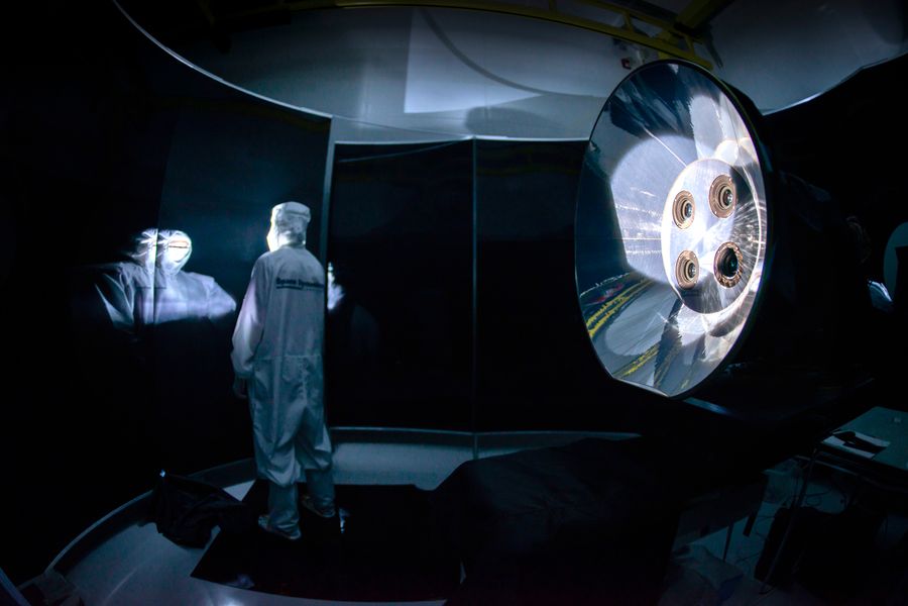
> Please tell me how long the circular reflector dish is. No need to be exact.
Around 1.2 m
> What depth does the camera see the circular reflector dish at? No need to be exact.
Around 1.7 m
